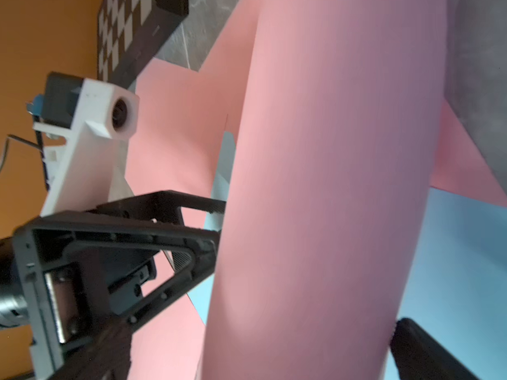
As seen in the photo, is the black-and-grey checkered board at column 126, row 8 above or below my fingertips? above
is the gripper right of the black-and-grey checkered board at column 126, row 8 yes
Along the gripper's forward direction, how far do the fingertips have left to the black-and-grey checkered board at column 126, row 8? 0.378 meters
